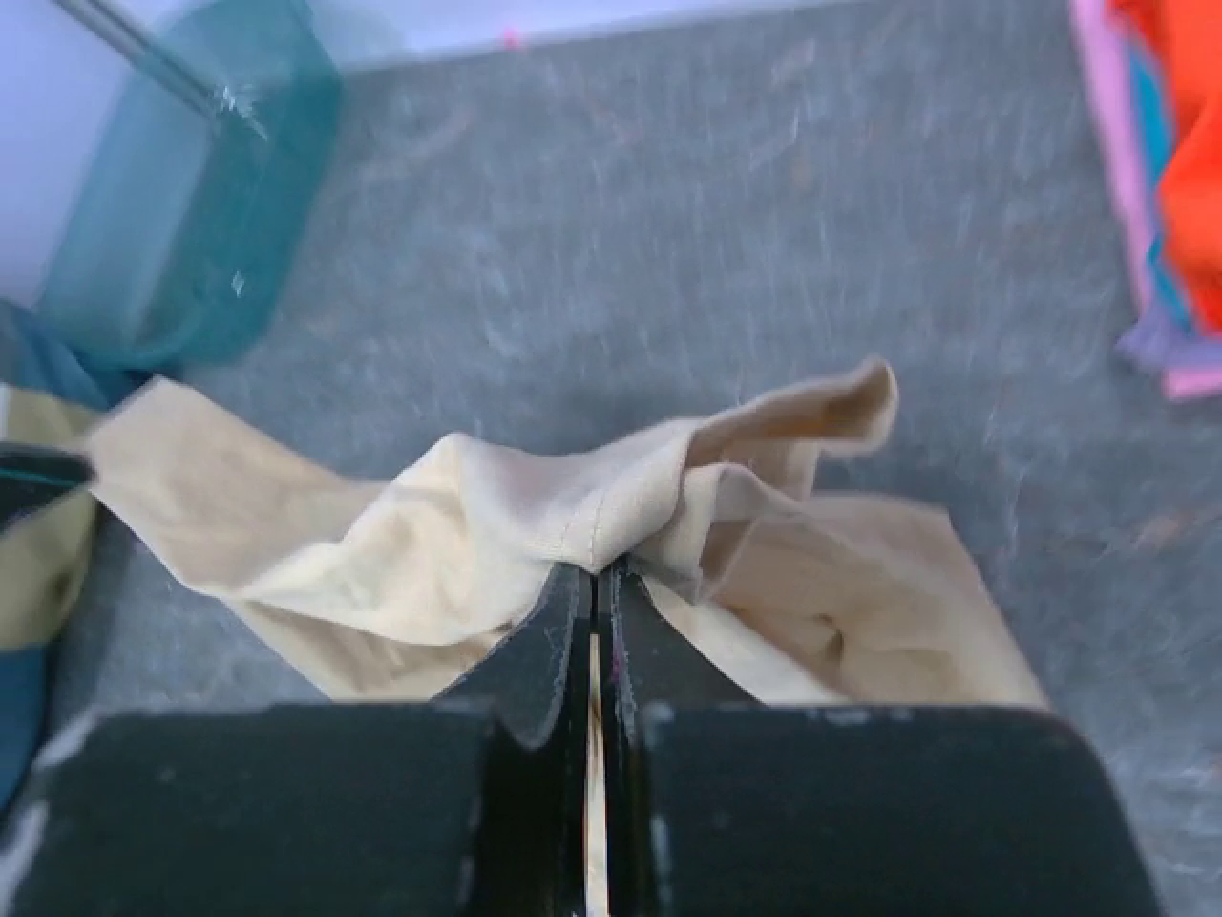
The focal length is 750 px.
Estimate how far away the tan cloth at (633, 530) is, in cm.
33.1
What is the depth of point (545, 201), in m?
0.551
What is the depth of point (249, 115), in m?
0.743
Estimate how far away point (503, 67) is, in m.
0.612
